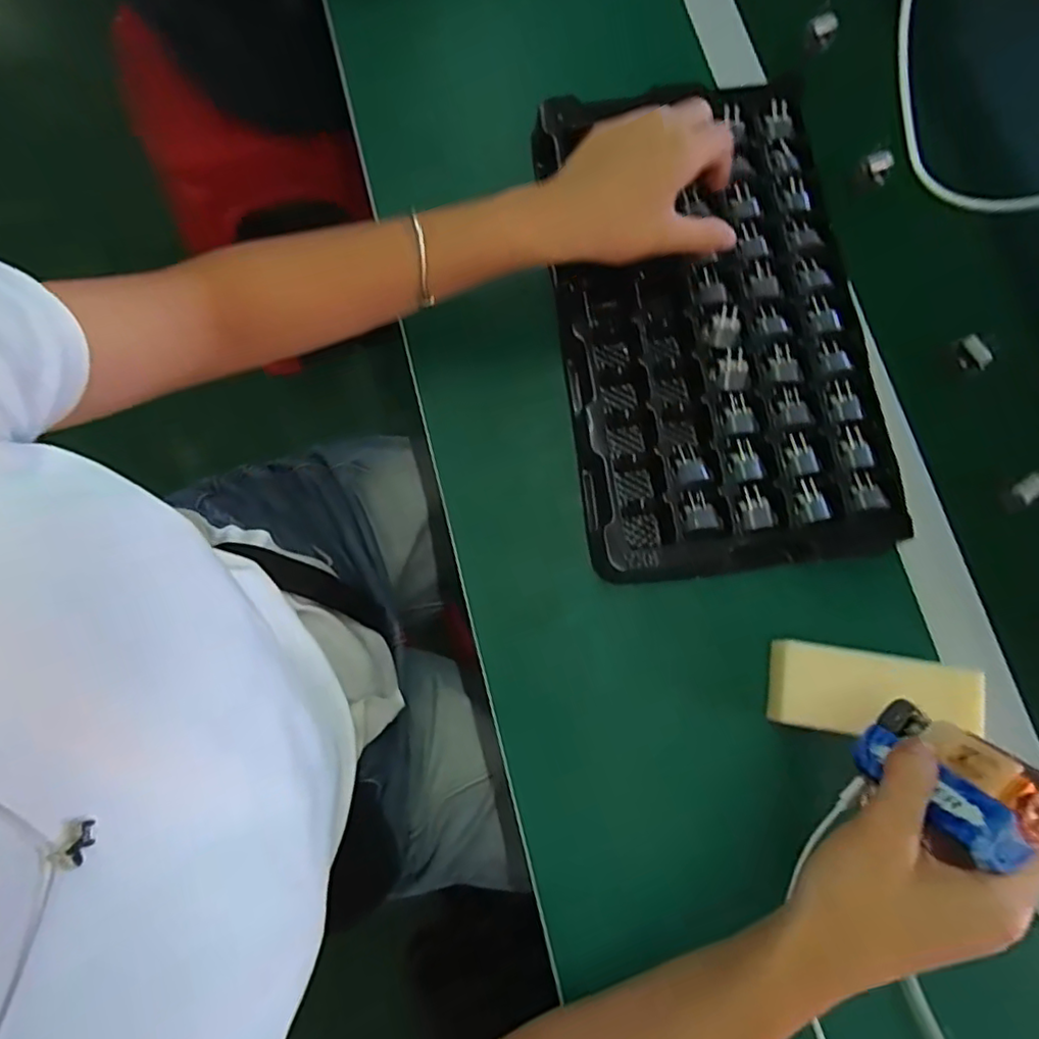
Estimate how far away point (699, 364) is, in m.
0.417
